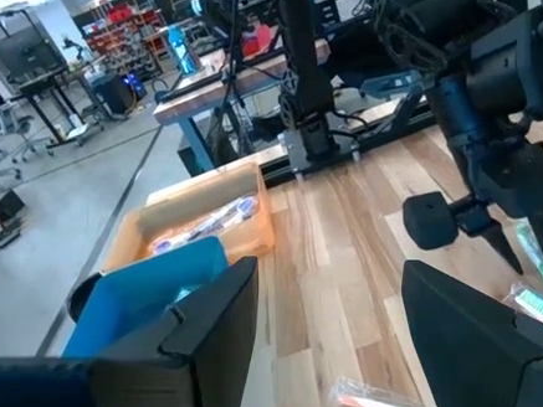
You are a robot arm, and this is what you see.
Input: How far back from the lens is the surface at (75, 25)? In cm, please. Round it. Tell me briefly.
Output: From where the picture was taken, the surface at (75, 25) is about 514 centimeters away.
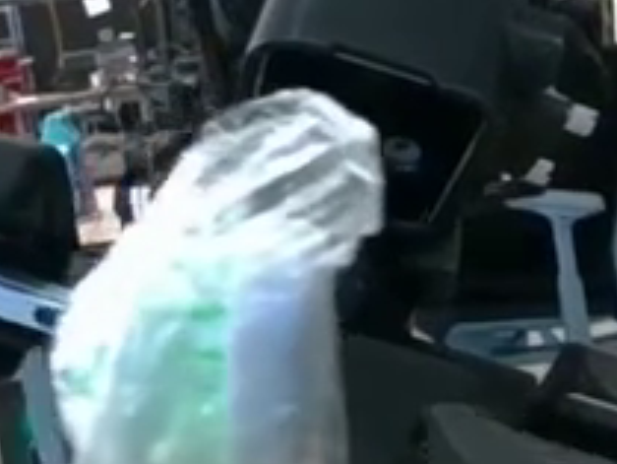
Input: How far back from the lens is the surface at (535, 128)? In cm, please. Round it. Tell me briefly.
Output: From where the picture was taken, the surface at (535, 128) is about 19 centimeters away.
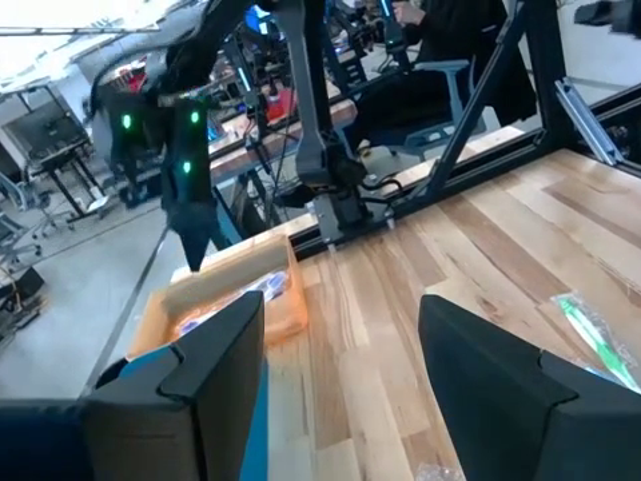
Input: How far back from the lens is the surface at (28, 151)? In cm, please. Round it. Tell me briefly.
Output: From where the picture was taken, the surface at (28, 151) is about 499 centimeters away.
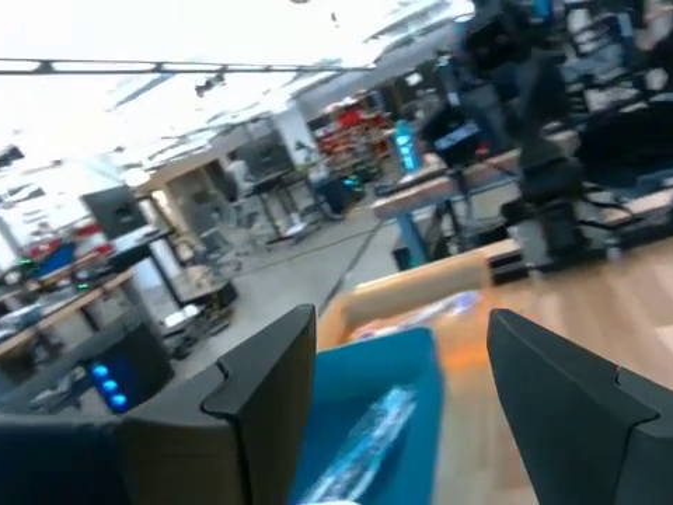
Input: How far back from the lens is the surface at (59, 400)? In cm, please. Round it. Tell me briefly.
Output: From where the picture was taken, the surface at (59, 400) is about 330 centimeters away.
